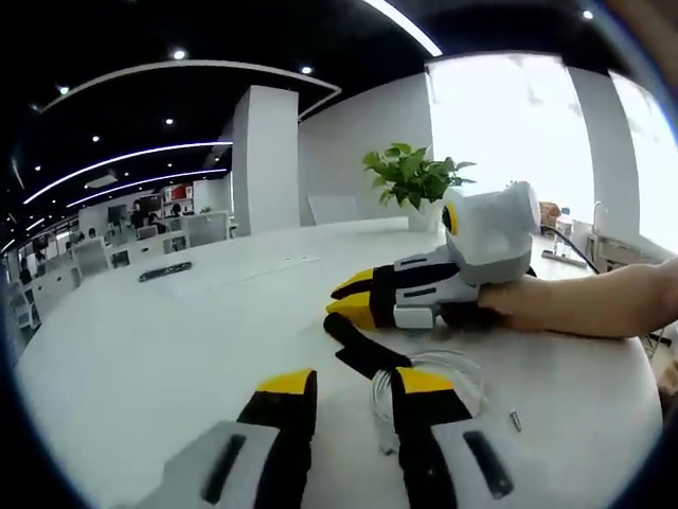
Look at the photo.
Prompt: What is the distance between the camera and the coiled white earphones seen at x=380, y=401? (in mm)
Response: About 120 millimeters from the camera.

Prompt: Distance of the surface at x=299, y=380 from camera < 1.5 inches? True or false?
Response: False.

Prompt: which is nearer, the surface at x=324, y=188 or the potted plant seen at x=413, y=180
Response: Looks like the potted plant seen at x=413, y=180.

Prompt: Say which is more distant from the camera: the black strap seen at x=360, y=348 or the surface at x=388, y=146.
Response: The surface at x=388, y=146, it's more distant.

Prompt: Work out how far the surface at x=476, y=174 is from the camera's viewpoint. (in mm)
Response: 1867 millimeters or so.

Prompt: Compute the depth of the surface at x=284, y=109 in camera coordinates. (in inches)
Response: Approximately 90.5 inches.

